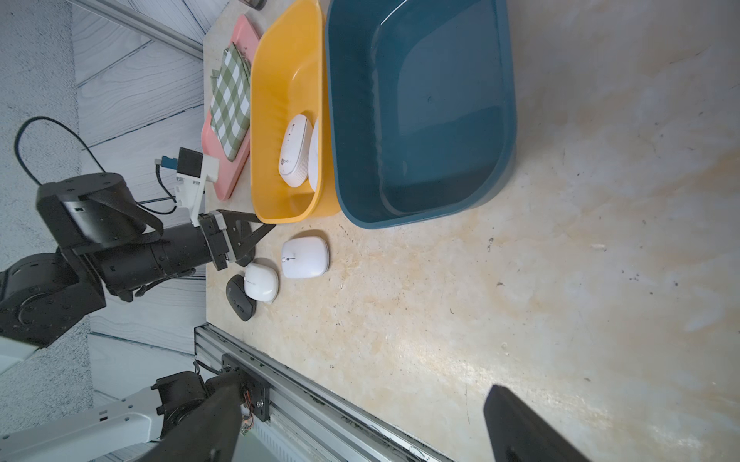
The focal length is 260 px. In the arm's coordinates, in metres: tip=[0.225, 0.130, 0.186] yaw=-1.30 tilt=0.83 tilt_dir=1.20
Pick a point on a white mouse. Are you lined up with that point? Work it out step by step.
White mouse: at (304, 251)
Where the gripper would land if lowered straight down: (499, 306)
Offset right in the picture: about -0.258 m
Offset up in the picture: about 0.038 m
Picture right, in the arm's axes = (cos(yaw), sin(yaw)) = (cos(-1.30), sin(-1.30)) = (0.267, -0.964)
Picture up, in the arm's axes = (-sin(yaw), cos(yaw)) = (0.964, 0.267)
Move = offset right * picture right + offset up * picture up = -0.258 * (0.267, -0.964) + 0.038 * (0.964, 0.267) = (-0.032, 0.259) m
Target = tip + move = (0.225, 0.130) + (-0.032, 0.259) = (0.193, 0.389) m
Length of the move = sqrt((-0.032)^2 + 0.259^2) = 0.261 m
Lined up (within 0.02 m)? 0.261 >= 0.02, so no
